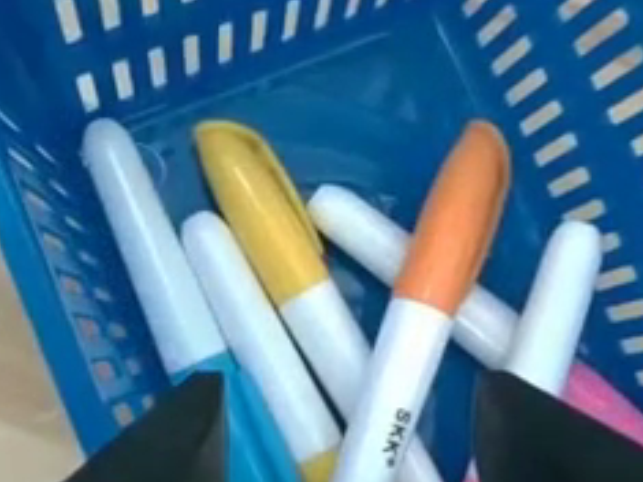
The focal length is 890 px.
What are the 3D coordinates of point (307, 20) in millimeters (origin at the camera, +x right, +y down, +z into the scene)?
(-3, -44, 177)

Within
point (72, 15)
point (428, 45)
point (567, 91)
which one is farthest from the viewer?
point (428, 45)

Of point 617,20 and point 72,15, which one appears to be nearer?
point 72,15

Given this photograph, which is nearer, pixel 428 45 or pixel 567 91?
pixel 567 91

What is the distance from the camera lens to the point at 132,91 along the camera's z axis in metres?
0.171

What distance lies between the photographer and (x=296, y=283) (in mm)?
168

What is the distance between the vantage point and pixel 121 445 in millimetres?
83

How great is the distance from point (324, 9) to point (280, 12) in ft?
0.036

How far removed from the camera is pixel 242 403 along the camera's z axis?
6.33 inches

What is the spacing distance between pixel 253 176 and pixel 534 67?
0.198 ft

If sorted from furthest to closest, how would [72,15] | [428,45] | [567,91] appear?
[428,45], [567,91], [72,15]

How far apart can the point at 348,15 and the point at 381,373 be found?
0.075 metres

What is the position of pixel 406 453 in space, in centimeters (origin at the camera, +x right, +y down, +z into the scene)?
(1.5, 3.8, 15.7)

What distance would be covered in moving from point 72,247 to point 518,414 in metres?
0.079

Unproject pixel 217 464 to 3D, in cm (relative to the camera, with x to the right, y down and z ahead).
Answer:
(-1.1, 2.3, 9.2)

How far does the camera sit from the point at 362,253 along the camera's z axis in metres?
0.176

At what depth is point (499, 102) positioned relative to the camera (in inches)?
7.58

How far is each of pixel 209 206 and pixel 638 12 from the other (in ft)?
0.285

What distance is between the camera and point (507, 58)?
0.186 metres

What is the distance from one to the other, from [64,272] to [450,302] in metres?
0.069

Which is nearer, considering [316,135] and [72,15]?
[72,15]

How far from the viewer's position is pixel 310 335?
0.548 feet

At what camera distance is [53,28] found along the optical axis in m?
0.142
